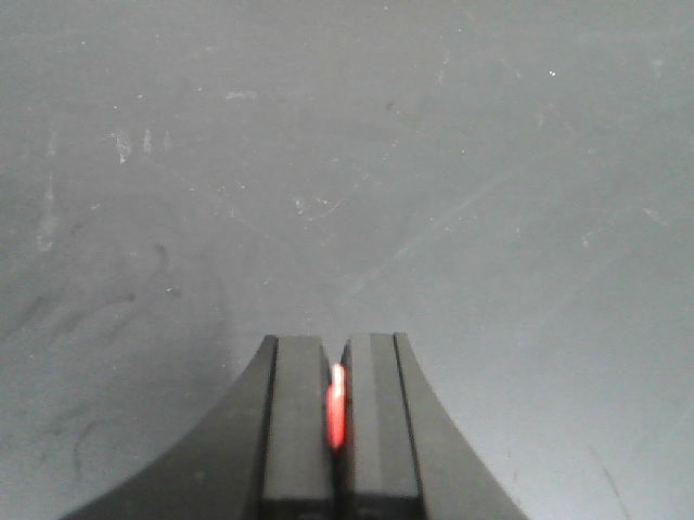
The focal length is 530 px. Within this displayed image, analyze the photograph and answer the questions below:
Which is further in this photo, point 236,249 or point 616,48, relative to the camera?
point 616,48

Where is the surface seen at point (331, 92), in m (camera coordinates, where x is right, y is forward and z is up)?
(-0.002, 0.277, 0.075)

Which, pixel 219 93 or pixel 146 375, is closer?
pixel 146 375

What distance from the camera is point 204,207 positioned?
24.2cm

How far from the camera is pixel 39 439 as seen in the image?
19.7cm

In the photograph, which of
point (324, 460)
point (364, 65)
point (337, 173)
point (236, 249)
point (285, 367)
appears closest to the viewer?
point (324, 460)

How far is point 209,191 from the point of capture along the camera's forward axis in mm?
246

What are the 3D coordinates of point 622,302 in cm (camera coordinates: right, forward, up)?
(12.9, 24.3, -2.9)

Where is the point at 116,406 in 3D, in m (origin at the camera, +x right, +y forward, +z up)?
(-0.083, 0.204, -0.064)

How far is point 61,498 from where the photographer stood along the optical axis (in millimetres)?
190

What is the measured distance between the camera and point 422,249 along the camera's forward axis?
24.4 centimetres

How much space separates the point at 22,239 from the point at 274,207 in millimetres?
107

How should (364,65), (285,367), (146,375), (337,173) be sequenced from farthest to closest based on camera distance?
(364,65) → (337,173) → (146,375) → (285,367)

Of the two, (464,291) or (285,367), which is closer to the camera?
(285,367)

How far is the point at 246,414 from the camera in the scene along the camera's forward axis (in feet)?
0.270

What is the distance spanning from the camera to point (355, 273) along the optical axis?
0.235 metres

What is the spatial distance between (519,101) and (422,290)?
0.125 m

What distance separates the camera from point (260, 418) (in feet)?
0.266

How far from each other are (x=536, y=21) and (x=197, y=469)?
0.323m

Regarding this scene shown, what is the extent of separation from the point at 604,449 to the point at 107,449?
19.1cm

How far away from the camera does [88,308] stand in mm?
219

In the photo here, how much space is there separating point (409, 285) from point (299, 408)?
0.154m

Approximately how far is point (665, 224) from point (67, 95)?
0.296 metres
